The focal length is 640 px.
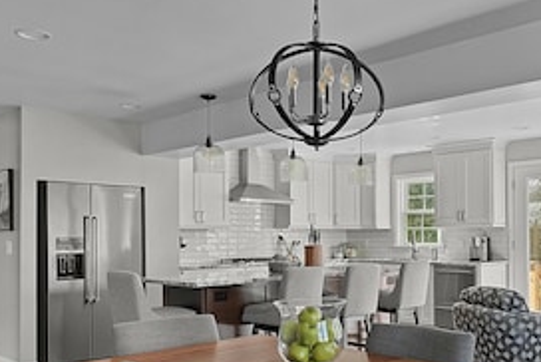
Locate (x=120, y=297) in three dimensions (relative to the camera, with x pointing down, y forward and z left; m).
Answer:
(0.89, 4.93, 1.10)

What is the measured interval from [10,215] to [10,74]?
155 cm

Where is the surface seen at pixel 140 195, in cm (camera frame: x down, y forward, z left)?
(17, 653, 125)

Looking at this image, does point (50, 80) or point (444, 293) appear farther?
point (444, 293)

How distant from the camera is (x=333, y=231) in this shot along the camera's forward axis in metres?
8.71

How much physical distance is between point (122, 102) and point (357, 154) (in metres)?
3.29

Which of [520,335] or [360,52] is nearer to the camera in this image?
[520,335]

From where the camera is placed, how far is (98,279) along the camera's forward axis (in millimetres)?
6079

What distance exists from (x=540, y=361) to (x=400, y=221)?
16.6 feet

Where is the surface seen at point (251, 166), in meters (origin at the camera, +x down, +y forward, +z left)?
(-0.15, 7.39, 0.18)

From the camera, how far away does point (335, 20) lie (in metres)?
3.50

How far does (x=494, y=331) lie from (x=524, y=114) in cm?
275

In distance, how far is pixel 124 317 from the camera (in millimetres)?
4923

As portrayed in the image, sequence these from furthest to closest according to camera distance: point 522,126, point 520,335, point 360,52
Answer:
point 522,126 → point 360,52 → point 520,335

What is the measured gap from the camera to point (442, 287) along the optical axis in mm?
7119

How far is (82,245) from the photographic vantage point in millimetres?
6048

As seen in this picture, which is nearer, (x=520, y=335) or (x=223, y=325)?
(x=520, y=335)

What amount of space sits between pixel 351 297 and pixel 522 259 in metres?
2.63

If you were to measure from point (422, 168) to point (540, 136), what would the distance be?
170 cm

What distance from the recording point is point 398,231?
8319 millimetres

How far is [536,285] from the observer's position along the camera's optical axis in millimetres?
6877

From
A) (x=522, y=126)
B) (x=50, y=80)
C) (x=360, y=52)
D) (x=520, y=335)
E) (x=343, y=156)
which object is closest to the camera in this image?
(x=520, y=335)

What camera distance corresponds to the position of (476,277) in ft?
22.2
